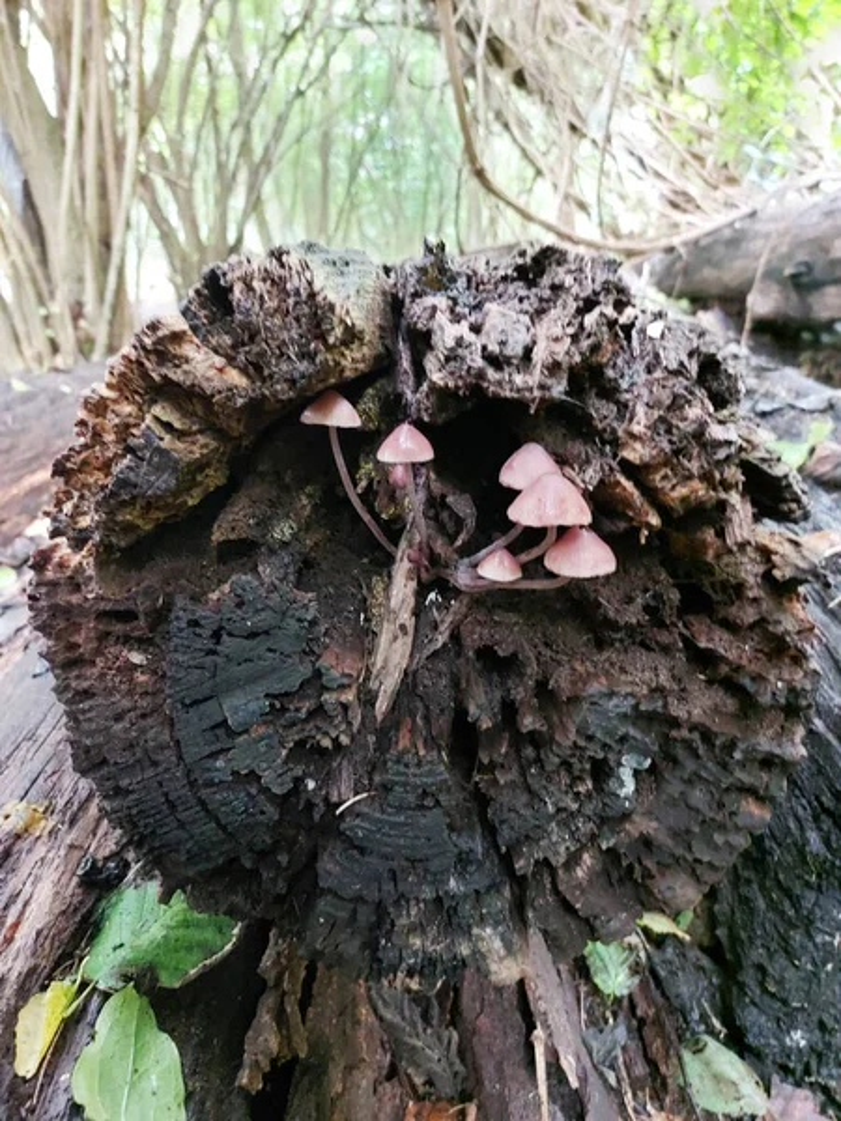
What is the length of the pink mushroom cap near column 550, row 503 at its widest or tallest, whichever is longer (metres)? Answer in a sentence.
That's around 0.023 meters.

Tell me the actual length of the mushroom cluster near column 526, row 509. [metres] Tell me briefly.
0.109 meters end to end.

Work out how far the pink mushroom cap near column 550, row 503 is from the camera's viewpoint. [metres] Tell me briefly.
Estimated at 0.302 meters.

open gripper how much for the green leaf near column 154, row 938 (metres)? Answer in a sentence.
It measures about 0.037 meters.

How big is the mushroom near column 335, row 421 along its longest side (metres)? Answer in a sentence.
I'd put the mushroom near column 335, row 421 at 0.056 meters.

I want to know how far the mushroom near column 335, row 421 is from the camera. [metres] Tell me briefly.
Maybe 0.316 meters.

